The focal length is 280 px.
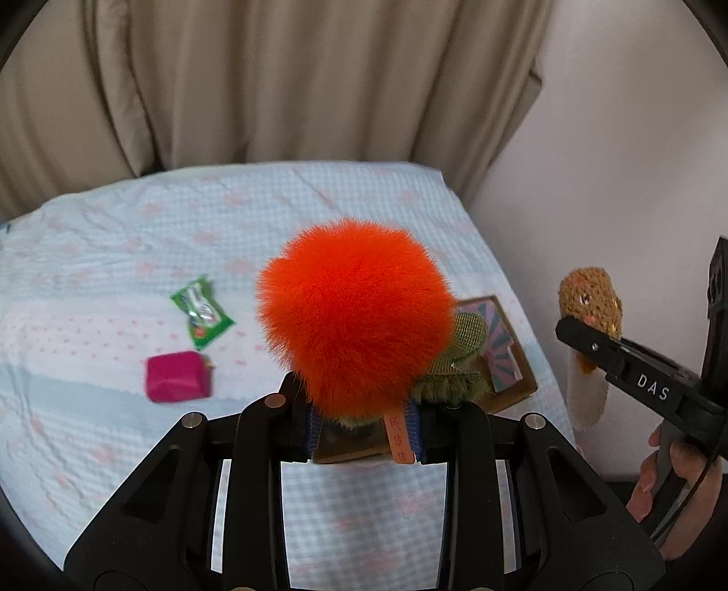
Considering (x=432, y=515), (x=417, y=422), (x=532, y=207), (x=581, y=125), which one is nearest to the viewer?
(x=417, y=422)

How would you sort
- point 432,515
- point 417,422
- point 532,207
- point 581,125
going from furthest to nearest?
point 532,207, point 581,125, point 432,515, point 417,422

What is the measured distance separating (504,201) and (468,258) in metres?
0.296

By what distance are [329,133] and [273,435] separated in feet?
2.388

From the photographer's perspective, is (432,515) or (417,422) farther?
(432,515)

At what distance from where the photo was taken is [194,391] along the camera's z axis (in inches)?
12.54

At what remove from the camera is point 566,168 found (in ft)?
1.603

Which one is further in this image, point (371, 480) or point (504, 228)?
point (504, 228)

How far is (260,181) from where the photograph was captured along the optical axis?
58.2 centimetres

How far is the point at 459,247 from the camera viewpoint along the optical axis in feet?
1.936

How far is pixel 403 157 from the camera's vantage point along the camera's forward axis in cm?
76.7

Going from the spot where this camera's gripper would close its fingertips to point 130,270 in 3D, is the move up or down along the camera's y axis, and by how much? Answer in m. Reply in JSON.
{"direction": "up", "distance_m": 0.060}

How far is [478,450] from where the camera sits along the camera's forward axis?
0.057 metres

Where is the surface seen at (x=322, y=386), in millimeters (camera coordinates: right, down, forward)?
(-12, 29, 74)

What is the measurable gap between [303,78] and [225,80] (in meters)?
0.179

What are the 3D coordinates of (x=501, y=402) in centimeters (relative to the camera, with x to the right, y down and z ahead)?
(19.2, 16.7, 33.6)

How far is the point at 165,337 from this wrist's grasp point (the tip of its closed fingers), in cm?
41.7

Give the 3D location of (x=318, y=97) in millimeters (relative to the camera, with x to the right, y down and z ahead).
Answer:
(-113, -449, 567)

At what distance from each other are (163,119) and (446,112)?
76.8cm

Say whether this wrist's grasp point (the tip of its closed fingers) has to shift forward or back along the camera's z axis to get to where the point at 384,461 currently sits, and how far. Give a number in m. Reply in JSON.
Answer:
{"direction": "forward", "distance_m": 0.202}

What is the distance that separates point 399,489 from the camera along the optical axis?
30.9 centimetres

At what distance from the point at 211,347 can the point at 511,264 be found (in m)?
0.749

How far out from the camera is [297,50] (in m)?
0.429

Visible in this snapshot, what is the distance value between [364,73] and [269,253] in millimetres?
473

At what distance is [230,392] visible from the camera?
354 millimetres

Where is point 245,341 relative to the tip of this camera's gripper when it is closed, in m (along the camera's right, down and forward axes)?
(-0.185, 0.056, 0.274)

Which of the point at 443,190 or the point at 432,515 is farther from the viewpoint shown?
the point at 443,190
